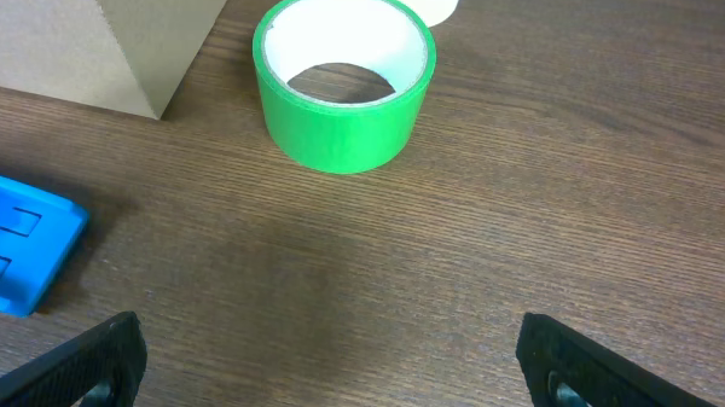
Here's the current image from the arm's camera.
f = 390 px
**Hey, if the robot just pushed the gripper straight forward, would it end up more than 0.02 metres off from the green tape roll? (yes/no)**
yes

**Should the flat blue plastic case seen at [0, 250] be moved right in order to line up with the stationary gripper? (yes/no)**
yes

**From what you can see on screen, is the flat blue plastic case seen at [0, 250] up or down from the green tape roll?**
down

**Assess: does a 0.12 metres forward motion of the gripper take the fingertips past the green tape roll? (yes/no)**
no

